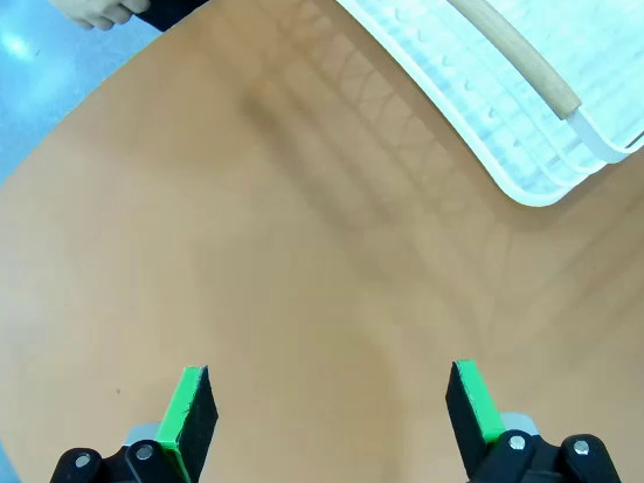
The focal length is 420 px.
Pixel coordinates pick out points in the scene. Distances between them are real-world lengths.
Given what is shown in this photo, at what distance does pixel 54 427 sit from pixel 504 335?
0.398 m

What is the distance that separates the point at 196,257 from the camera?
0.318 meters

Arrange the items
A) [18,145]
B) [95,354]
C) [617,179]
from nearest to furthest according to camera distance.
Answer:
[617,179] < [95,354] < [18,145]

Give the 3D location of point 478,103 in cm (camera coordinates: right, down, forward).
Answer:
(12.0, -10.7, 30.1)

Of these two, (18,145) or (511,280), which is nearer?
(511,280)

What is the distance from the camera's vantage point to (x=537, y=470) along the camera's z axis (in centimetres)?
8.3

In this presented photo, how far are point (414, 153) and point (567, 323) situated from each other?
171 millimetres

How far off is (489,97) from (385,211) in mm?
124

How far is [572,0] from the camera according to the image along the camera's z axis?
0.298m

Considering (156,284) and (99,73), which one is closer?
(156,284)

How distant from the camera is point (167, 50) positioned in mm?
352

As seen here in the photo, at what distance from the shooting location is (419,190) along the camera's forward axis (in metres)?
0.303

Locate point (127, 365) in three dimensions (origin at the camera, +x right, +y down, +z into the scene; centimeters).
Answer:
(-16.0, 10.0, 31.3)

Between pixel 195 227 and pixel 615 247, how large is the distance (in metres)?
0.330

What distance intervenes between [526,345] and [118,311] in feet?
1.049

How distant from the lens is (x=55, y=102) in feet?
4.408

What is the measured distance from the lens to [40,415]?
318 mm

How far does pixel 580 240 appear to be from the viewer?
0.280 m

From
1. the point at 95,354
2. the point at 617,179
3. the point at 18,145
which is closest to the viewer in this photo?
the point at 617,179

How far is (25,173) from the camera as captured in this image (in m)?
0.356

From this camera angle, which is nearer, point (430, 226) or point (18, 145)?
point (430, 226)

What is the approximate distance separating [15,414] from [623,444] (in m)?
0.556

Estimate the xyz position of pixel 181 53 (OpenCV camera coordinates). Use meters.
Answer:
(-0.128, -0.173, 0.349)
